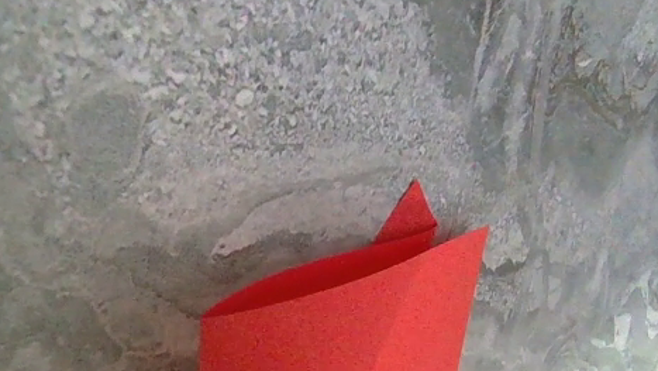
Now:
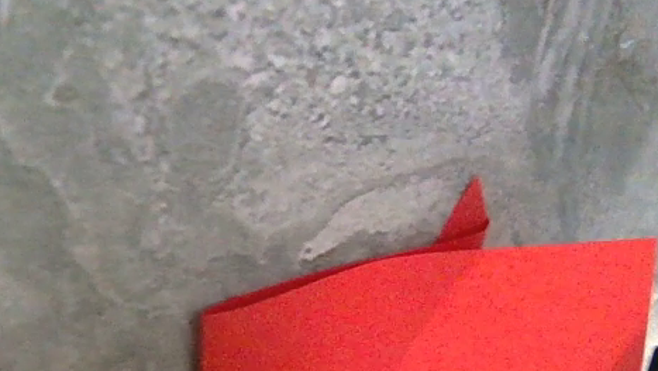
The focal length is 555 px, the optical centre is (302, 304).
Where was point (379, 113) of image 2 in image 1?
[292, 123]
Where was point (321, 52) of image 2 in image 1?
[224, 69]
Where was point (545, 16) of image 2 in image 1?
[480, 36]
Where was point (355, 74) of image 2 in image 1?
[262, 88]
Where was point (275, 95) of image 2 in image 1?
[176, 106]
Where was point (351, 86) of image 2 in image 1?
[259, 99]
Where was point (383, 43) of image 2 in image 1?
[291, 60]
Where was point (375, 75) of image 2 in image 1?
[284, 89]
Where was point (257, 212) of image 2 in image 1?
[164, 209]
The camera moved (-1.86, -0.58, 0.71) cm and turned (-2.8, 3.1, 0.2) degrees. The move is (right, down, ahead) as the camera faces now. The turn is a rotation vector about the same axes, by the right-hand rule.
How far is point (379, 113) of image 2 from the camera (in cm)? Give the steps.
In image 1: (292, 123)
Lens distortion: small
Without the rotation = (292, 123) rotated by (2.8, -3.1, -0.2) degrees = (261, 92)
Disparity in x = 261 - 379 = -118 px
Pixels from centre = 261 - 302 = -41 px
Depth = (focal length * move right - pixels from centre * move ahead) / disparity = (555 * (-1.86) - (-41) * 0.71) / (-118) = (-1032.3 - (-29.11)) / (-118) = -1003.19 / (-118) = 8.5 cm
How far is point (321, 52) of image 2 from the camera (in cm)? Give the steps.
In image 1: (224, 69)
Lens distortion: small
Without the rotation = (224, 69) rotated by (2.8, -3.1, -0.2) degrees = (190, 34)
Disparity in x = 190 - 321 = -131 px
Pixels from centre = 190 - 302 = -112 px
Depth = (focal length * move right - pixels from centre * move ahead) / disparity = (555 * (-1.86) - (-112) * 0.71) / (-131) = (-1032.3 - (-79.52)) / (-131) = -952.78 / (-131) = 7.3 cm
